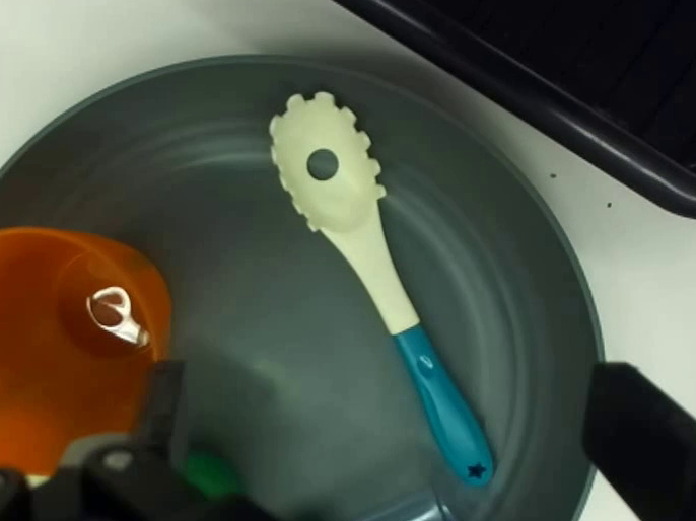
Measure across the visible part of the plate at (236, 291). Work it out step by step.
Actual size ≈ 22.4 cm
Edges: (99, 91), (586, 499)
Size in pixels = sqrt((586 - 99)^2 + (499 - 91)^2) = 635 px
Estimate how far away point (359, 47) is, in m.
0.280
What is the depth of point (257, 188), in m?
0.289
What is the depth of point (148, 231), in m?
0.297
